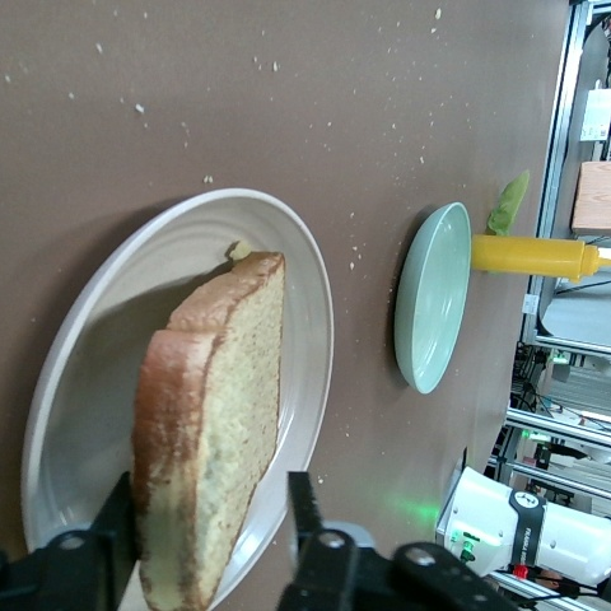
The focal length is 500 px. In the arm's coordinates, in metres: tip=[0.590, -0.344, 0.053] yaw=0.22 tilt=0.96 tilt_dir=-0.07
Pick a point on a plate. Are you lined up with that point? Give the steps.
Plate: at (80, 420)
Spot straight below the gripper: (216, 497)
Gap right in the image ≈ -0.012 m
Gap up in the image ≈ 0.017 m
Image right, in the arm's axes = (cos(yaw), sin(yaw)) = (cos(0.22), sin(0.22)) = (0.976, 0.218)
Image up, in the arm's axes = (-sin(yaw), cos(yaw)) = (-0.218, 0.976)
Move = gap right * image right + gap up * image up = -0.012 * (0.976, 0.218) + 0.017 * (-0.218, 0.976) = (-0.015, 0.014) m
New position = tip + move = (0.590, -0.344) + (-0.015, 0.014) = (0.575, -0.330) m
Length of the move = sqrt((-0.015)^2 + 0.014^2) = 0.021 m
Lined up (within 0.02 m)? 0.021 >= 0.02, so no
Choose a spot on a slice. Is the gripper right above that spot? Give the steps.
Slice: at (208, 395)
Spot straight below the gripper: (216, 497)
Gap right in the image ≈ -0.008 m
Gap up in the image ≈ 0.044 m
Image right, in the arm's axes = (cos(yaw), sin(yaw)) = (cos(0.22), sin(0.22)) = (0.976, 0.218)
Image up, in the arm's axes = (-sin(yaw), cos(yaw)) = (-0.218, 0.976)
Move = gap right * image right + gap up * image up = -0.008 * (0.976, 0.218) + 0.044 * (-0.218, 0.976) = (-0.017, 0.041) m
New position = tip + move = (0.590, -0.344) + (-0.017, 0.041) = (0.573, -0.303) m
Length of the move = sqrt((-0.017)^2 + 0.041^2) = 0.044 m
Lined up (within 0.02 m)? 0.044 >= 0.02, so no
